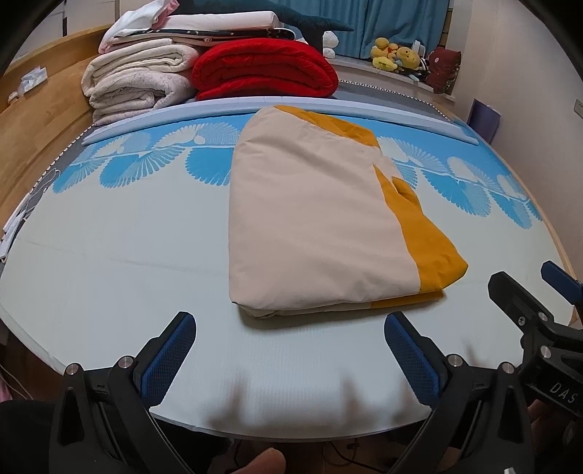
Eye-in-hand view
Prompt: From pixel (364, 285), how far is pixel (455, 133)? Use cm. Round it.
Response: about 106 centimetres

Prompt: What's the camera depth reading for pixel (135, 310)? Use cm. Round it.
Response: about 25 centimetres

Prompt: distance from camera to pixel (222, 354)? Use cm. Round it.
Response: about 23 centimetres

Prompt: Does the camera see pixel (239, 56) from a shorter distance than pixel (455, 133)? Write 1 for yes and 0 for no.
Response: 1

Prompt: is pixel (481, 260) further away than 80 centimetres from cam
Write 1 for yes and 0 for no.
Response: 0

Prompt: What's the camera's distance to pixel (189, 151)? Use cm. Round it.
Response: about 49 centimetres

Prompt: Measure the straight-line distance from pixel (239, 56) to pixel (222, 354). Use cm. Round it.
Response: about 89 centimetres

